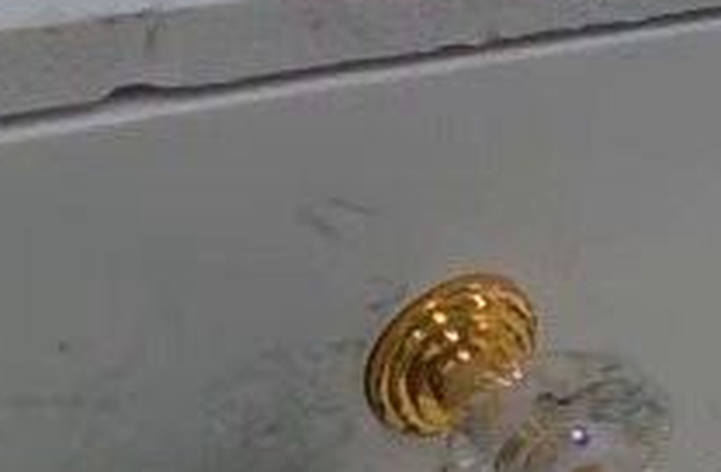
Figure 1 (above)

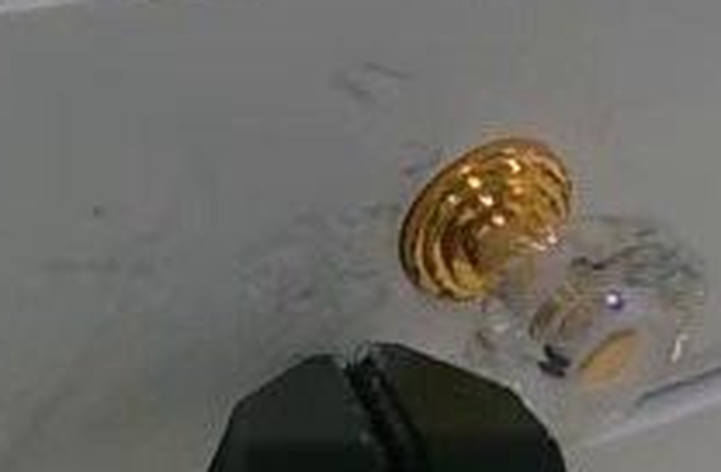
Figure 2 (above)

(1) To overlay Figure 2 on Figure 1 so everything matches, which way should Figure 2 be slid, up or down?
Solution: down
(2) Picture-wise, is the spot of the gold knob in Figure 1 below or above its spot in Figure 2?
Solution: below
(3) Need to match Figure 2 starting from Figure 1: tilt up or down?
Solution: down
